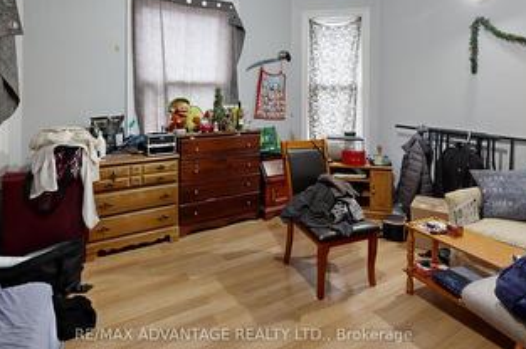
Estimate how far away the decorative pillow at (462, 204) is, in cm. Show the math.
Endpoints: (464, 188), (464, 226)
Actual size ~ 28.5 cm
Size in pixels = 226 - 188 = 38 px
Focal length ~ 360 px
Distance from the camera = focal length * actual size / size in pixels = 360 * 28.5 / 38 = 270.0 cm
